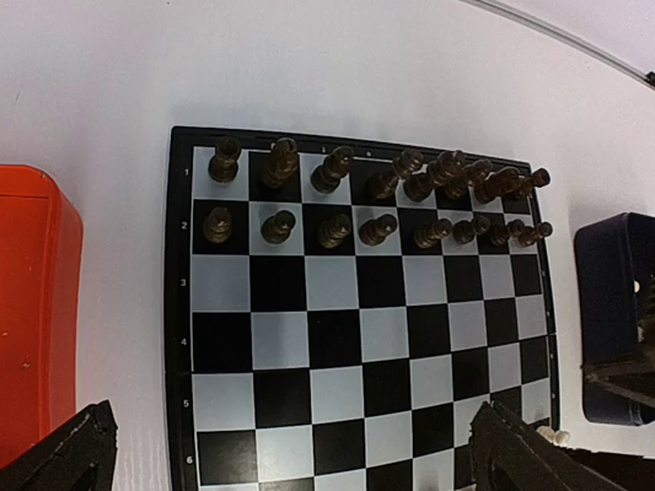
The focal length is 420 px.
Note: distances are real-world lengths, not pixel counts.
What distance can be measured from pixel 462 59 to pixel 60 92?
0.336 m

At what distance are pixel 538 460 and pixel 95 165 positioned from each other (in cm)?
25.7

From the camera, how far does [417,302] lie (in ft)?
0.842

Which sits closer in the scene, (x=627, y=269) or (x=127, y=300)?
(x=127, y=300)

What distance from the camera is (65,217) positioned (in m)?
0.176

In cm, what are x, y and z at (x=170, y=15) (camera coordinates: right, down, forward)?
(-11.5, -17.1, 26.2)

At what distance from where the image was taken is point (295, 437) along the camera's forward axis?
0.705ft

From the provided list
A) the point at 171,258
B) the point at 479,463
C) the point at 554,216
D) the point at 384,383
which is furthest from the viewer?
the point at 554,216

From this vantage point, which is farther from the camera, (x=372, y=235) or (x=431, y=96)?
(x=431, y=96)

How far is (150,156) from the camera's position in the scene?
23.7cm

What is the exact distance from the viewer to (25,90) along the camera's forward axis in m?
0.215

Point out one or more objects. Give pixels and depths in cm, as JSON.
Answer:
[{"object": "board", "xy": [331, 338], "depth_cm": 23.4}]

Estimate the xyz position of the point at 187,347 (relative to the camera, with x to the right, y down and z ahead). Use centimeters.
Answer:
(-7.3, 5.5, 20.7)

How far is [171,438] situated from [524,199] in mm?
300

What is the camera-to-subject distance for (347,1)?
1.048 ft

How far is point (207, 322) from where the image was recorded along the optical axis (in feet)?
0.702

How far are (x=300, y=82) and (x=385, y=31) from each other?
10.5 centimetres

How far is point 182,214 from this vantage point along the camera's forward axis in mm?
222
